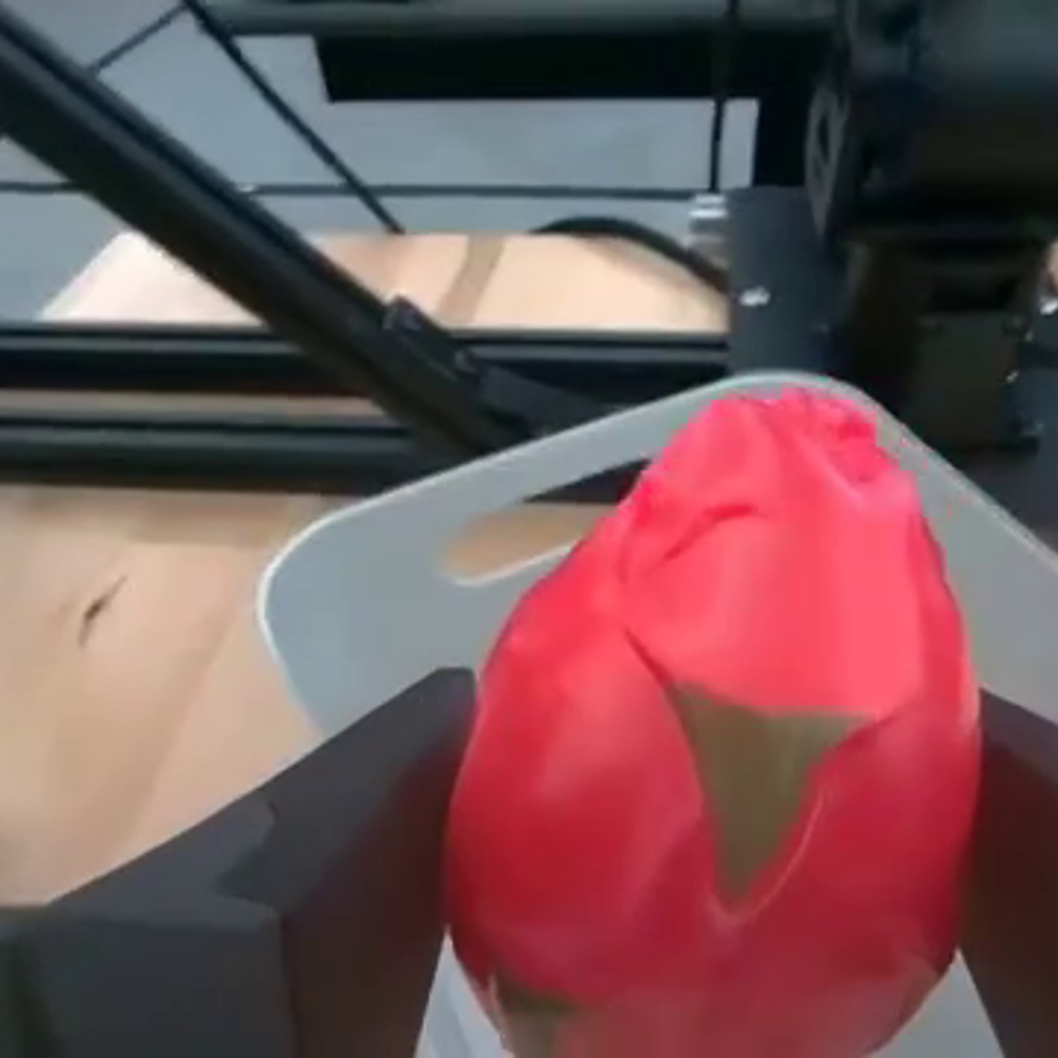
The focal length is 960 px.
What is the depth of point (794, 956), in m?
0.08
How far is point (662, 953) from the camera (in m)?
0.08
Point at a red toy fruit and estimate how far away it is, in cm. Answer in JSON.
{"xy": [718, 789], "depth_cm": 7.5}
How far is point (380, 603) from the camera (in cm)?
20.7
